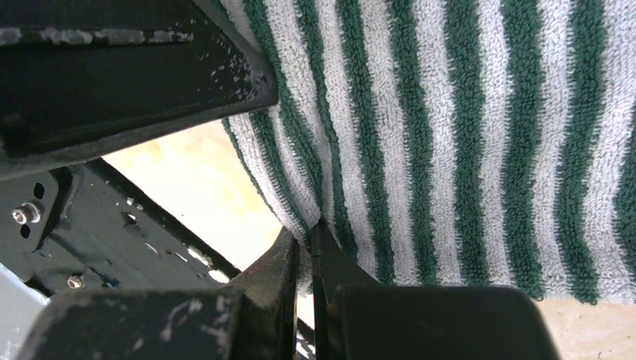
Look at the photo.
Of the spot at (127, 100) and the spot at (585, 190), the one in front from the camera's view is the spot at (127, 100).
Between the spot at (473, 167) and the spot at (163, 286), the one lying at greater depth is the spot at (163, 286).
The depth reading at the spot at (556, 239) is 125 mm.
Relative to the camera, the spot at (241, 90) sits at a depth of 103 mm.
